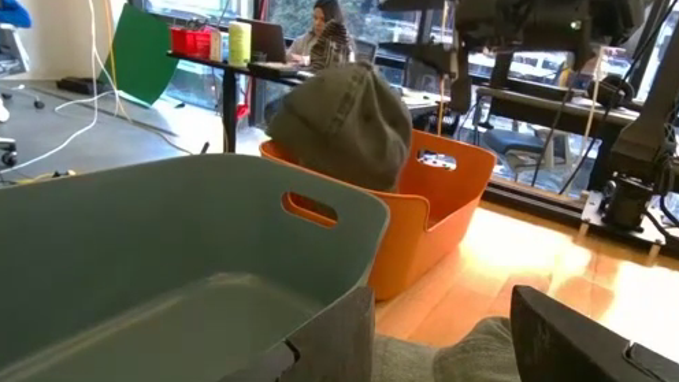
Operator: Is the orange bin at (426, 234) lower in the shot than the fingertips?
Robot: no
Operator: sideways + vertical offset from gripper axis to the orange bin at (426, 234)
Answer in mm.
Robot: right 10 mm and down 94 mm
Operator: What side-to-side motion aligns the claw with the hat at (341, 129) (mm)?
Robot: left 72 mm
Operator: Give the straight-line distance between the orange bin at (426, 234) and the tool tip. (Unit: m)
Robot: around 0.319 m
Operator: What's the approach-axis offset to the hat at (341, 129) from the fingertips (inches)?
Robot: around 13.3 in
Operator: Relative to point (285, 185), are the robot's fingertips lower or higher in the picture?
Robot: lower
